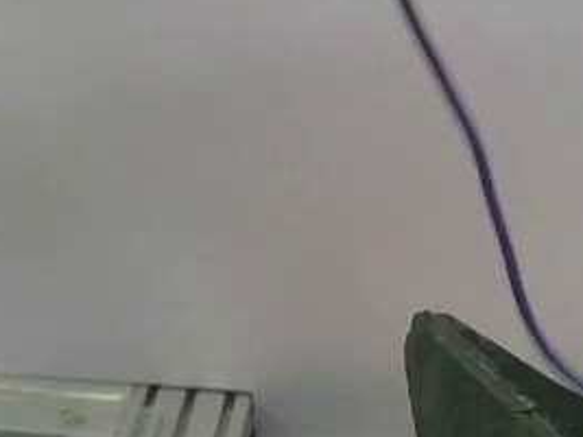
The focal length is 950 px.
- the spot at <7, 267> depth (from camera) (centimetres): 67
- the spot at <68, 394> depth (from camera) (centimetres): 70
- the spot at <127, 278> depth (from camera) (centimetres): 66
